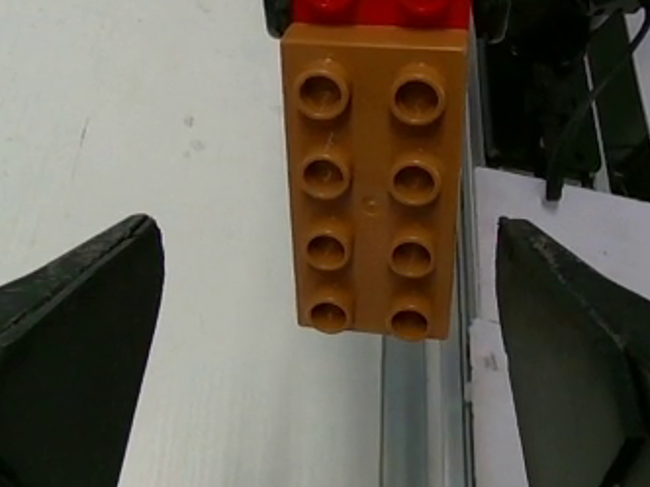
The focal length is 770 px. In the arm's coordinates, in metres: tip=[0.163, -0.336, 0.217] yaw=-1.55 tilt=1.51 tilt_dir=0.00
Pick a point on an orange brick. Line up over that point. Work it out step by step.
Orange brick: at (374, 92)
Where the gripper would land: (325, 234)
Error right in the image: about 0.001 m
Error up in the image: about 0.010 m
Image right, in the arm's axes = (cos(yaw), sin(yaw)) = (cos(-1.55), sin(-1.55)) = (0.021, -1.000)
Image up, in the arm's axes = (-sin(yaw), cos(yaw)) = (1.000, 0.021)
Move = error right * image right + error up * image up = 0.001 * (0.021, -1.000) + 0.010 * (1.000, 0.021) = (0.010, -0.001) m
New position = tip + move = (0.163, -0.336) + (0.010, -0.001) = (0.173, -0.337) m
Length of the move = sqrt(0.010^2 + (-0.001)^2) = 0.010 m
Lined up to begin with (within 0.02 m)? 0.010 < 0.02, so yes
